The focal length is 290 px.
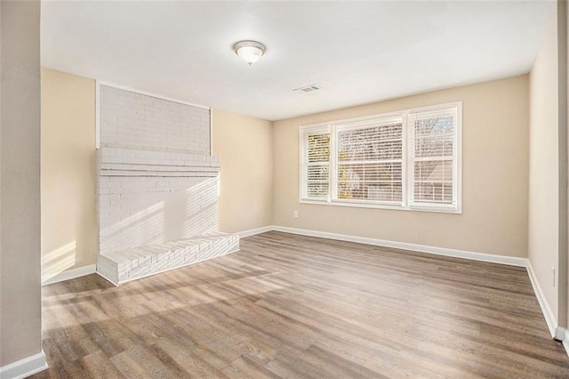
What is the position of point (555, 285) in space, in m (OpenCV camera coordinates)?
(2.03, 0.72, 2.15)

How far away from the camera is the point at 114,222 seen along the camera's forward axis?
12.5ft

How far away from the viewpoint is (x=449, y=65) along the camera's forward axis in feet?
11.2

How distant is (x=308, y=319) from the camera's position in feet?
7.93

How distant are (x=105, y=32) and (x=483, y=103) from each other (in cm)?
461

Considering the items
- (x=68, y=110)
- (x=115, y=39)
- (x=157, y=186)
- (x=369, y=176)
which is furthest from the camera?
(x=369, y=176)

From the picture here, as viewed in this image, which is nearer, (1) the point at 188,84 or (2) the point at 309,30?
(2) the point at 309,30

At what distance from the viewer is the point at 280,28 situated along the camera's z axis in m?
2.54

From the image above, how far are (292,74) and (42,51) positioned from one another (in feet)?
8.69

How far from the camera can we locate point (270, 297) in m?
2.88

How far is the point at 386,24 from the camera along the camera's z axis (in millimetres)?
2488

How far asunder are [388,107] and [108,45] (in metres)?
4.06

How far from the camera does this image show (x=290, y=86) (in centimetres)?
414

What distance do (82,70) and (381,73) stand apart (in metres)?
3.64

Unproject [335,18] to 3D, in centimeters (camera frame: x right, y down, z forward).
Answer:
(43, -143, 239)

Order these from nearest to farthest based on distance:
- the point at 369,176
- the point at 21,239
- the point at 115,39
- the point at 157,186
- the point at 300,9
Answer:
the point at 21,239, the point at 300,9, the point at 115,39, the point at 157,186, the point at 369,176

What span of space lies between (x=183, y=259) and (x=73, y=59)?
2.67 m

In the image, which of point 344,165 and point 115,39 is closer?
point 115,39

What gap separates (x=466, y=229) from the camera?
4.18 m

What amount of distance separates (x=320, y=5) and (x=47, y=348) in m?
3.19

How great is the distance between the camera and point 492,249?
398cm

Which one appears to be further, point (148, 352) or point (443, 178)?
point (443, 178)

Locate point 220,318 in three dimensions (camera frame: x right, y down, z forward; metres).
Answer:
(-0.54, 1.10, 2.44)
